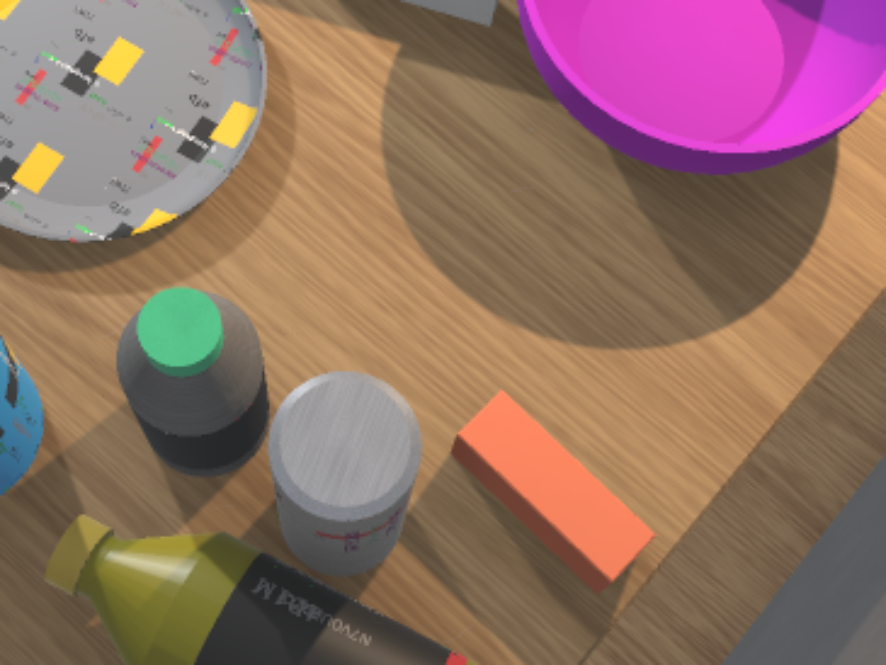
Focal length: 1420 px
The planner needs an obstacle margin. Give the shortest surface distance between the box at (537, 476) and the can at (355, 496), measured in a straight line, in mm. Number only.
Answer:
29
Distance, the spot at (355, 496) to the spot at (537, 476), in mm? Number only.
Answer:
129
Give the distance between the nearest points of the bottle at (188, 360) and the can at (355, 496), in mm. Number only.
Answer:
20
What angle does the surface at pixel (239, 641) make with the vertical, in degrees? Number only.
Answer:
85
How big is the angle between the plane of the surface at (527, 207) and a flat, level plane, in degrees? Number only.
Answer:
0
